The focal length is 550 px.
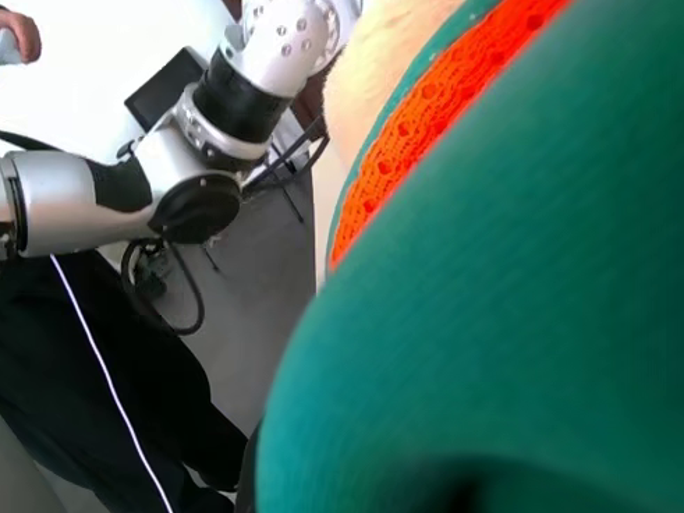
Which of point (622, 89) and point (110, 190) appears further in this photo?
point (110, 190)

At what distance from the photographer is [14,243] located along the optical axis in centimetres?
33.8

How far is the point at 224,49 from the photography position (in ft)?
1.121

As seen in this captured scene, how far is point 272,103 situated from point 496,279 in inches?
12.56

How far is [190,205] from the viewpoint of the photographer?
0.380m

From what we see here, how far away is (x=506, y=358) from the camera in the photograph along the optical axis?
0.055 metres

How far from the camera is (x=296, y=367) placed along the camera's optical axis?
64mm

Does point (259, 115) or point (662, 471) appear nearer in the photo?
point (662, 471)

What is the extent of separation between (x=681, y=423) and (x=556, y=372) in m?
0.013

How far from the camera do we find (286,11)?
306 mm

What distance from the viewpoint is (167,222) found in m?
0.382

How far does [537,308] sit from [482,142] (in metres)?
0.017

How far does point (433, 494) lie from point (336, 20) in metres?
0.297

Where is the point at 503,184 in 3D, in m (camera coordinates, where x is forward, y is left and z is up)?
(0.054, -0.016, 0.007)

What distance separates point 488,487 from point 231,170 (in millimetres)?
346

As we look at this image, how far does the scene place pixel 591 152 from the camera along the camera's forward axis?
0.173 feet

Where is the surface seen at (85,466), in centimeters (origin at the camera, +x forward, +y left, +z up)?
(86.3, 41.3, -33.8)

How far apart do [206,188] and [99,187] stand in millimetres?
69

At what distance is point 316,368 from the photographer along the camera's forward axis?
6.1 cm

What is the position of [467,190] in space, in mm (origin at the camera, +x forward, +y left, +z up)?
(55, -12, 7)
